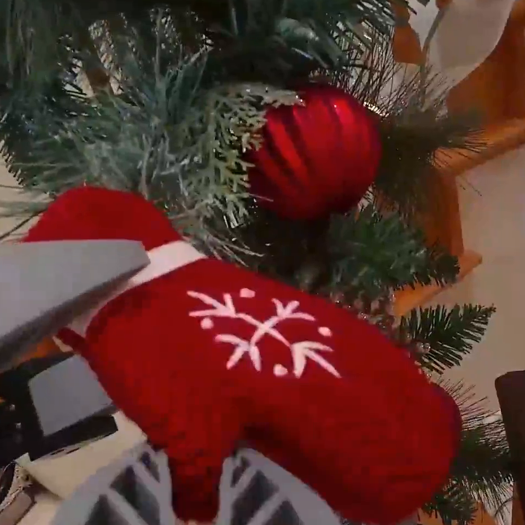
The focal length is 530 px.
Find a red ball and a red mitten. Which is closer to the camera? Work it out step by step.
Red ball: pixel (317, 152), depth ≈ 26.5 cm
Red mitten: pixel (215, 355), depth ≈ 10.5 cm
Comparison: 10.5 < 26.5
Closer to the camera: red mitten
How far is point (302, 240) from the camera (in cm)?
30.1
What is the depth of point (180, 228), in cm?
23.8
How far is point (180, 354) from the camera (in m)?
0.107
